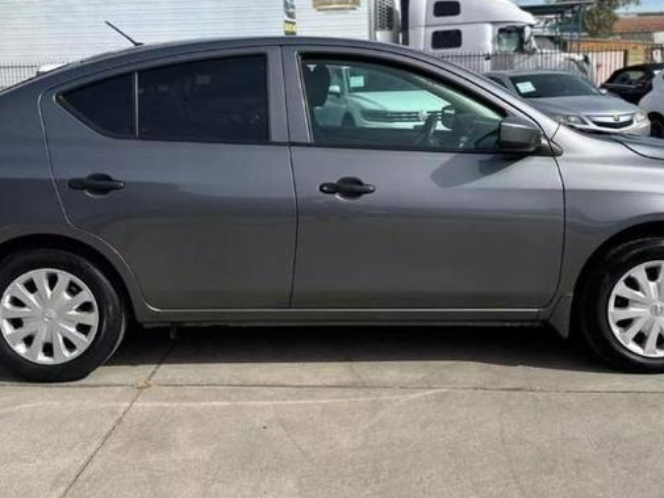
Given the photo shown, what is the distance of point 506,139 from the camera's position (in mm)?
4145

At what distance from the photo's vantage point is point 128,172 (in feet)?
13.7

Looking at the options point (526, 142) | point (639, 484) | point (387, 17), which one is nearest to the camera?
point (639, 484)

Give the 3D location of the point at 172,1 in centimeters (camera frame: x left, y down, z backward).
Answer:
(477, -741, -2641)

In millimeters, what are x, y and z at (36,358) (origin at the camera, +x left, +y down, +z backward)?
(1429, 525, -4325)

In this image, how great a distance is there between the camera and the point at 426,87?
4355 millimetres

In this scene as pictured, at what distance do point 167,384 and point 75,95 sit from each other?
148 cm

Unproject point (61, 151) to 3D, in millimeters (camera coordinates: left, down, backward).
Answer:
(1290, -464, -4220)

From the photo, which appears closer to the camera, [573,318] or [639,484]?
[639,484]

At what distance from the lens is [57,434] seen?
12.5 feet

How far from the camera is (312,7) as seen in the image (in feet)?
84.0

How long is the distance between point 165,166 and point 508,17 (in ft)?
64.0

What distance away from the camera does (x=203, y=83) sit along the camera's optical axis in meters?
4.31

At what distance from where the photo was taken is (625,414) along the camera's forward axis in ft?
13.0

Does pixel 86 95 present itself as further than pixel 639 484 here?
Yes

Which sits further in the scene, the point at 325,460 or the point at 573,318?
the point at 573,318

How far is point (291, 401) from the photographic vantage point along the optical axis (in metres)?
4.14

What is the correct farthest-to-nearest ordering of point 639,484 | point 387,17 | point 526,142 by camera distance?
1. point 387,17
2. point 526,142
3. point 639,484

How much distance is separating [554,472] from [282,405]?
1.26 meters

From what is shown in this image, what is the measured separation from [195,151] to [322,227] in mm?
707

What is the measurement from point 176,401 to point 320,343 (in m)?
1.03

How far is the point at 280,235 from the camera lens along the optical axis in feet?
13.7

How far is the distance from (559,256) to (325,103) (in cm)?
134
